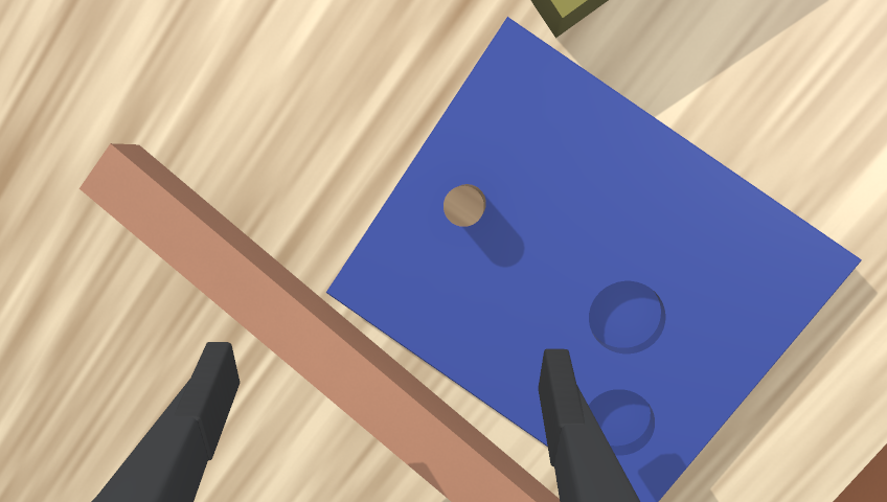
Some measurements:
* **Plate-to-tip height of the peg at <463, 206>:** 0.5 inches
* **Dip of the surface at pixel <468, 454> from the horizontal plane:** 1°
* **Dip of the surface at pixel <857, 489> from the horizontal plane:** 90°
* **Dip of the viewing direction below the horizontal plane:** 80°
